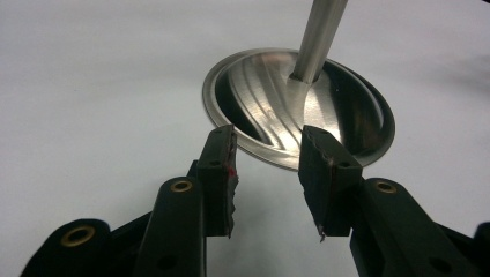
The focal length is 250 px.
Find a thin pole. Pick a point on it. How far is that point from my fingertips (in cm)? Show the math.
Where the fingertips would meet: at (267, 143), depth ~ 11.2 cm
Thin pole: at (320, 35), depth ~ 15.6 cm
Ahead = object depth - fingertip depth = 15.6 - 11.2 = 4.4 cm
Right of the fingertips ~ 3.7 cm
Down from the fingertips ~ -6.7 cm
Straight-line distance = sqrt(ahead**2 + right**2 + down**2) = sqrt(4.4**2 + 3.7**2 + (-6.7)**2) = 8.8 cm
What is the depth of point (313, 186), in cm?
8.8
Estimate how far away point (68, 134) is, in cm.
14.8
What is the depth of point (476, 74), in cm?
26.3
